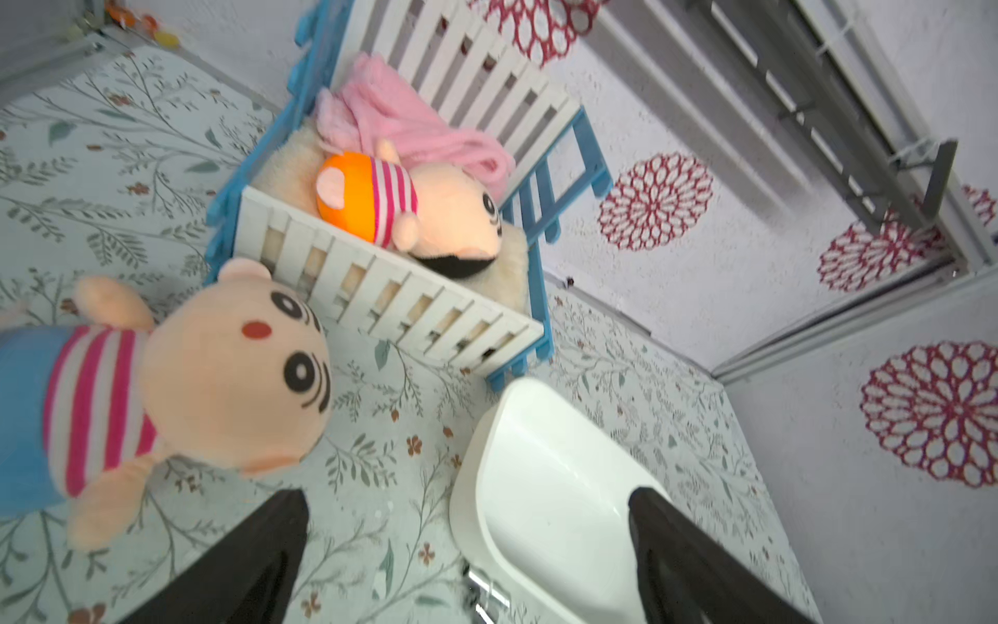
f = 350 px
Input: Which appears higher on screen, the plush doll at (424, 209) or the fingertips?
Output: The plush doll at (424, 209)
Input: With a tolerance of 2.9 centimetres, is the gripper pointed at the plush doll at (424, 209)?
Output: No
